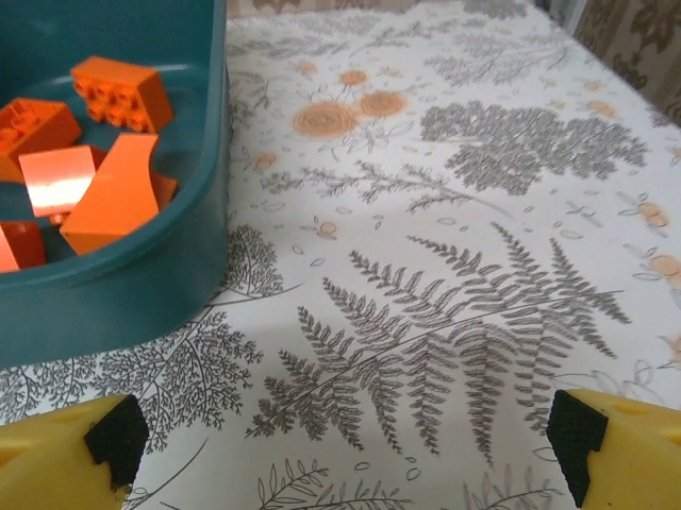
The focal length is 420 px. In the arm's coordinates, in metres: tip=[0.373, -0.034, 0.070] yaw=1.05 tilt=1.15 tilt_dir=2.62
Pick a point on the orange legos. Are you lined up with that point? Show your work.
Orange legos: pixel (90, 159)
Where the gripper would land if it went straight down: (351, 474)
Offset right in the image ≈ -0.118 m
Offset up in the image ≈ 0.127 m
Image right, in the arm's axes = (cos(yaw), sin(yaw)) = (cos(1.05), sin(1.05)) = (0.498, 0.867)
Image up, in the arm's axes = (-sin(yaw), cos(yaw)) = (-0.867, 0.498)
Move = offset right × image right + offset up × image up = -0.118 × (0.498, 0.867) + 0.127 × (-0.867, 0.498) = (-0.169, -0.039) m
New position = tip + move = (0.373, -0.034) + (-0.169, -0.039) = (0.204, -0.073) m
Distance to move = √((-0.169)² + (-0.039)²) = 0.173 m
Lined up (within 0.02 m)? 0.173 ≥ 0.02, so no
